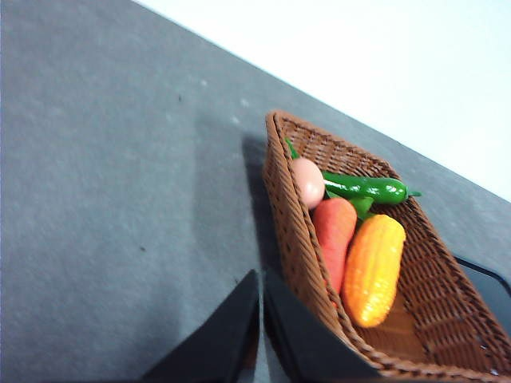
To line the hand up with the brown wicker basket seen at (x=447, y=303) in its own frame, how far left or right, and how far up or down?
right: 17.0 cm, down: 14.3 cm
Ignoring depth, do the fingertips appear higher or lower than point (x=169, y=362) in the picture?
higher
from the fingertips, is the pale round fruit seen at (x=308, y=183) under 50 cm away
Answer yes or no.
yes
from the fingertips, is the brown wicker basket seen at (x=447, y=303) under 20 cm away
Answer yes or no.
no
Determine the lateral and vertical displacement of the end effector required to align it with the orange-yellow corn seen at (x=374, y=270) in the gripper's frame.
right: 8.9 cm, down: 9.0 cm
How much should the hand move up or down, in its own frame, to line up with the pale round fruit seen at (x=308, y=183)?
down: 4.6 cm
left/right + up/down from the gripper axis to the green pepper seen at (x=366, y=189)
right: 12.0 cm, down: 7.3 cm
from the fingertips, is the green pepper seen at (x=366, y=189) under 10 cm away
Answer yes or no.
no
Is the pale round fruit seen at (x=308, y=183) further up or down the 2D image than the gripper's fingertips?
up
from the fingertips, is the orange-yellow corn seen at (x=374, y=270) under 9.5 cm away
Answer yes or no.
no
